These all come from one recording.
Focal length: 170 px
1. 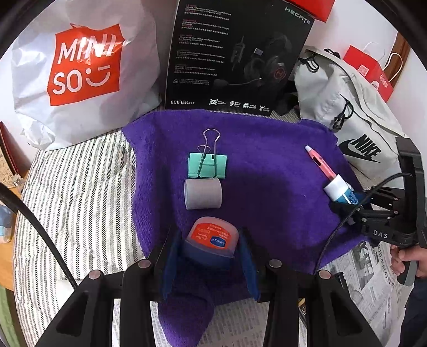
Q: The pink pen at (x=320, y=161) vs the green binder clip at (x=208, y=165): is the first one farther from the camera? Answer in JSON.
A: {"answer": true}
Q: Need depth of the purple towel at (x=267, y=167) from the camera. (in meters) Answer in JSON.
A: {"answer_m": 0.225}
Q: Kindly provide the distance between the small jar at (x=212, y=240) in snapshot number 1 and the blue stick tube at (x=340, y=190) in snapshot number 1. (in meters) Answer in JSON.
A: {"answer_m": 0.212}
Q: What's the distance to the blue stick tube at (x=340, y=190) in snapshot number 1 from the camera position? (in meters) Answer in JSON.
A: {"answer_m": 0.199}
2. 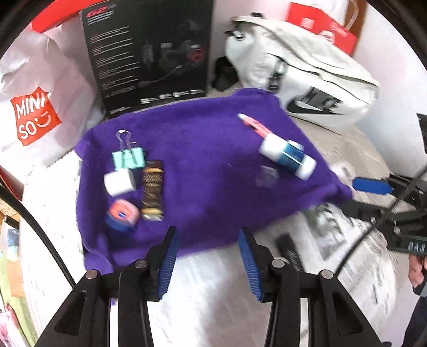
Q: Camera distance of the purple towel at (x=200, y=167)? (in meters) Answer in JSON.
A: {"answer_m": 0.227}
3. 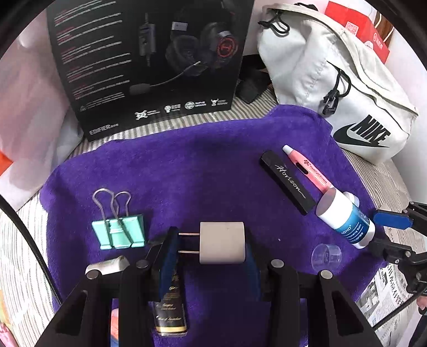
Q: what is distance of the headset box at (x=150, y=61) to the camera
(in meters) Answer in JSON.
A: {"answer_m": 0.140}
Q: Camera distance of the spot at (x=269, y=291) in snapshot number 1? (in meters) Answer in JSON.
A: {"answer_m": 0.060}
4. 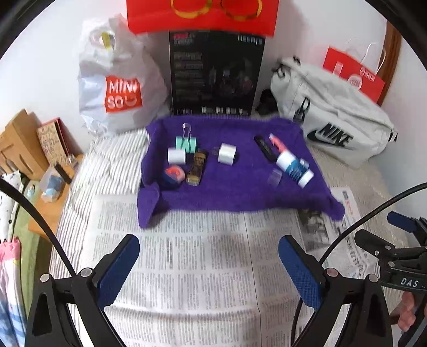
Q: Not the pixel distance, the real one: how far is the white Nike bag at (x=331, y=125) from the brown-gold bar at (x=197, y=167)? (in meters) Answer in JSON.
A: {"answer_m": 0.331}
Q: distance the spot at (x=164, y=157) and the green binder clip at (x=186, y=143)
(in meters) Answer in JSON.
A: {"answer_m": 0.051}
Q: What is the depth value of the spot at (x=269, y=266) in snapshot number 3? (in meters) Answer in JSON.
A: {"answer_m": 0.070}
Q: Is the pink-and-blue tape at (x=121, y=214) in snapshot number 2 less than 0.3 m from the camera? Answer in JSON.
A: {"answer": true}
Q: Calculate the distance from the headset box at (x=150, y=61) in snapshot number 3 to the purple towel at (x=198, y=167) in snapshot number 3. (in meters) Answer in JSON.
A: {"answer_m": 0.125}
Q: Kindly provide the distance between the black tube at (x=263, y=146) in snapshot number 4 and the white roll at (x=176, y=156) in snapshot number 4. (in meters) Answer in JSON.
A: {"answer_m": 0.185}
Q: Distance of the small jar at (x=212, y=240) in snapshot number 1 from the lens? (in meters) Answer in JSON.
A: {"answer_m": 0.101}
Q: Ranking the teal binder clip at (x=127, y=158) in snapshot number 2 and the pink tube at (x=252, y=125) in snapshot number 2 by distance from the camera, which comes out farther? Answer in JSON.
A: {"answer": "pink tube"}
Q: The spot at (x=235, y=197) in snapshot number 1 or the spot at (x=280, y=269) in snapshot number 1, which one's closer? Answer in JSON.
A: {"answer": "spot at (x=280, y=269) in snapshot number 1"}
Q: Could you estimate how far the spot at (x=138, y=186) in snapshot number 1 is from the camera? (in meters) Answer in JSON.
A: {"answer_m": 0.136}
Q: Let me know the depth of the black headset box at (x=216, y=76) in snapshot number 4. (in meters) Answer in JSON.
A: {"answer_m": 0.355}
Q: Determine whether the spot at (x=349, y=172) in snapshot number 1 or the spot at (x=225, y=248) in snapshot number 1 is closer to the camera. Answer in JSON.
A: {"answer": "spot at (x=225, y=248) in snapshot number 1"}
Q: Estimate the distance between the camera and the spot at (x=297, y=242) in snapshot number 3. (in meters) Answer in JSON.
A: {"answer_m": 0.138}
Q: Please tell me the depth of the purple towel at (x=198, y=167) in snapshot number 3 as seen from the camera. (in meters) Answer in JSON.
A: {"answer_m": 0.170}
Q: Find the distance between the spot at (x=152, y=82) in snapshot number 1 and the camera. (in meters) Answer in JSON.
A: {"answer_m": 0.211}
